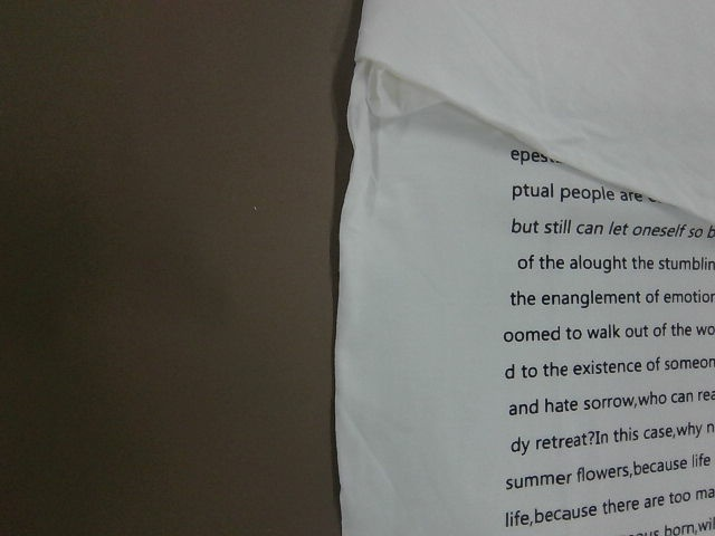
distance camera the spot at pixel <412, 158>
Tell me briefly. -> Looks like 304 millimetres.
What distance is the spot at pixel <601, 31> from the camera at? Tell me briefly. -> Estimated at 338 millimetres.
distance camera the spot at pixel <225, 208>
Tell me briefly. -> Its depth is about 279 millimetres.
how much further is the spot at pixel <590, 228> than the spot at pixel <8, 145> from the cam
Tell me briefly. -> Close to 85 millimetres.
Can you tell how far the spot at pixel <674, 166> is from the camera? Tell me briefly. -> I'd say 351 millimetres.
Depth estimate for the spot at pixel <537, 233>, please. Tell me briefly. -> Somewhere near 326 millimetres.
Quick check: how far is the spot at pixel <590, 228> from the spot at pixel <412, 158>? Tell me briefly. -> Best guess: 129 millimetres.
